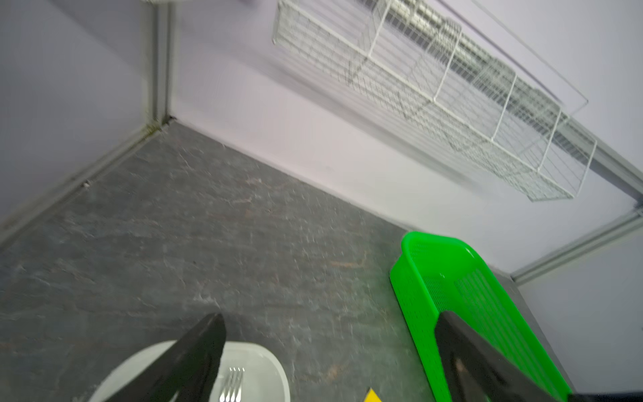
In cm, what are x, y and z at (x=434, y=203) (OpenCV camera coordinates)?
(30.7, 1.8, 63.9)

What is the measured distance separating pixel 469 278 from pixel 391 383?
1.064ft

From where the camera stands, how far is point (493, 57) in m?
0.386

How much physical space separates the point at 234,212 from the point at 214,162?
129mm

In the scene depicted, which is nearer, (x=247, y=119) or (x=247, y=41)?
(x=247, y=41)

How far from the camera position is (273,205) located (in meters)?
0.478

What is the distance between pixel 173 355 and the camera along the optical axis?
7.2 cm

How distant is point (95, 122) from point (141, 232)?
19.6 centimetres

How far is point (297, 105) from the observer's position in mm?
496

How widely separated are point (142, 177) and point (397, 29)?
499 millimetres

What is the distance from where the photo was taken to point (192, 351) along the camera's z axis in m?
0.078

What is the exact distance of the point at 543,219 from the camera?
665mm

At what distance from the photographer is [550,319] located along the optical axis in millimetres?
706

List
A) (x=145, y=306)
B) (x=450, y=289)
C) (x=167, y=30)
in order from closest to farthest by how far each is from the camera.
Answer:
(x=145, y=306), (x=167, y=30), (x=450, y=289)

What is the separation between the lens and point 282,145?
0.549 metres

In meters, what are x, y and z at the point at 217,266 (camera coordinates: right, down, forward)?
(-0.165, 0.099, 0.345)

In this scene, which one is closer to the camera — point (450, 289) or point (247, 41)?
point (247, 41)

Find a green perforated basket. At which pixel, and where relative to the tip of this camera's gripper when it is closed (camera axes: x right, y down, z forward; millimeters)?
(434, 278), offset (273, 138, 467)
